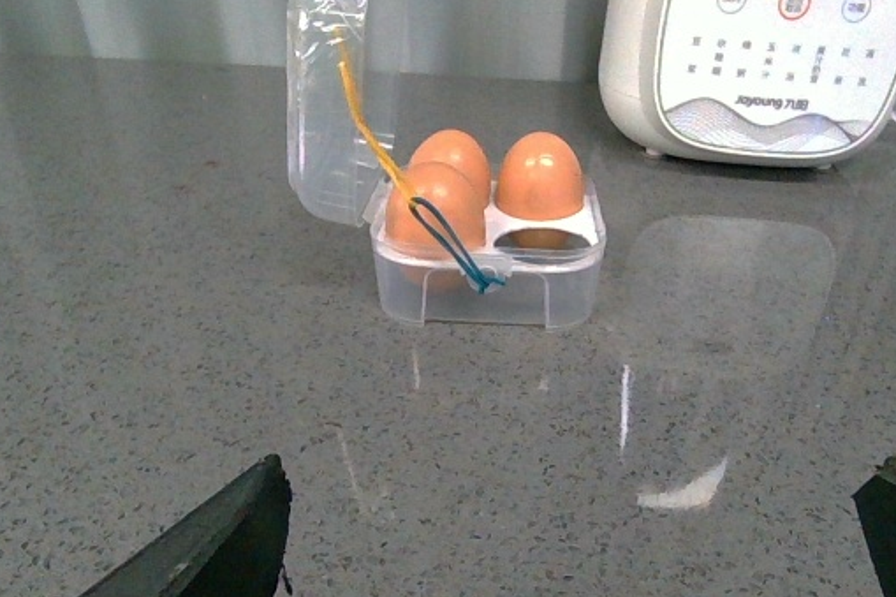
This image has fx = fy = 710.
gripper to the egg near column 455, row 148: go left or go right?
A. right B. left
B
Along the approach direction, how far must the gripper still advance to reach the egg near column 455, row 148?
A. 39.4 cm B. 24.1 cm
B
